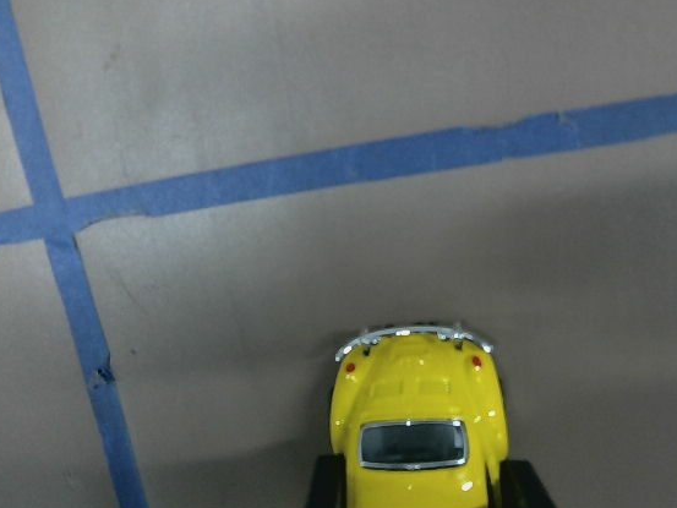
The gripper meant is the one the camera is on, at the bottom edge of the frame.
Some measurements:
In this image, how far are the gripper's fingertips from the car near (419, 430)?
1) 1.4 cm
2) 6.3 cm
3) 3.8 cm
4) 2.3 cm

3)

